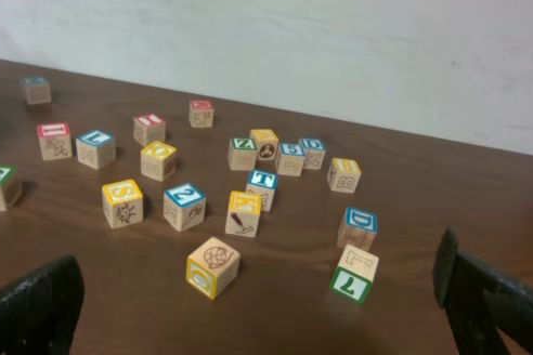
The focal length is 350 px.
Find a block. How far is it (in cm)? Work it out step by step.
Position in the image: (215, 258)
Endpoints: (194, 287), (229, 246)
Apparent size = sqrt((229 - 194)^2 + (287 - 246)^2) = 54 px
True size ≈ 4.3 cm
Depth = focal length * true size / apparent size = 350 * 4.3 / 54 = 27.9 cm
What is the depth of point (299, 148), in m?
0.444
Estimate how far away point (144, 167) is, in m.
0.392
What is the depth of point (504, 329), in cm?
7.2
